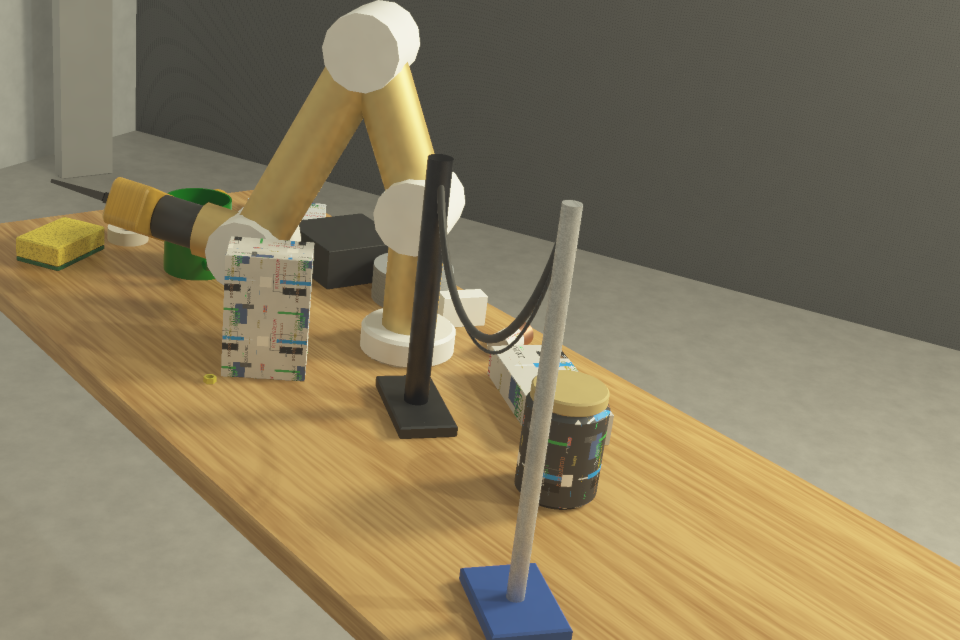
Q: Is the jar @ (570, 440) nearer the camera than the sponge @ (60, 243), or is it the reverse? Tell me briefly.
A: Should be the jar.
Q: Find the distance between point (557, 393) and the camera. Tell me briefly.
A: Around 130 cm.
Q: Between point (883, 296) and the box @ (470, 303), what's closest to the camera? Tell me briefly.
A: The box @ (470, 303), I think.
Q: As seen in the photo, which lies farther from the camera: point (113, 242) or point (541, 138)? Answer in a sentence.
A: Point (541, 138) is the more distant one.
Q: Depth reading at point (300, 85)? Answer in a sentence.
A: The depth is 471 cm.
